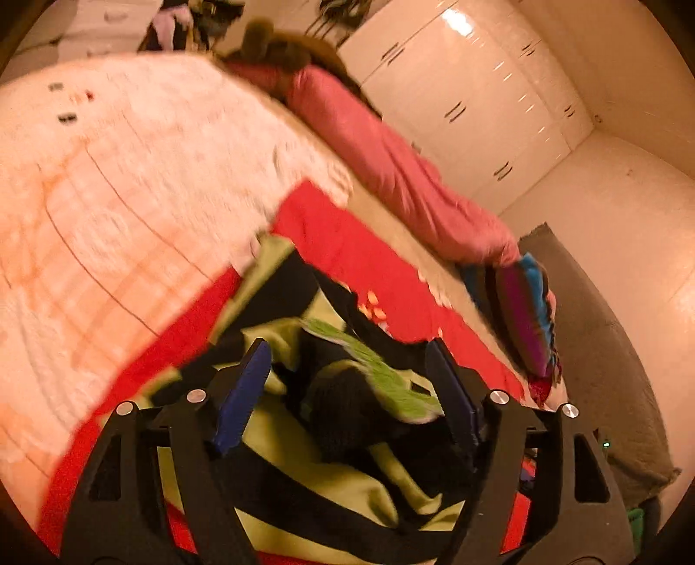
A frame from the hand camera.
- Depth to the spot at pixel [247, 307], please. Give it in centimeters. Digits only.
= 18.4
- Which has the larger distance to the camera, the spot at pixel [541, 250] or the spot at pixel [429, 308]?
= spot at pixel [541, 250]
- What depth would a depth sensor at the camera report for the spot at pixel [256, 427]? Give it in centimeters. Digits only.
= 15.4
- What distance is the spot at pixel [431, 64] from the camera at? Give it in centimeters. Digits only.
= 174.9
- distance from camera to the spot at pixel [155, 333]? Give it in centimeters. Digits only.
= 15.9
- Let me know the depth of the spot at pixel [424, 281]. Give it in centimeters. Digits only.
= 55.1
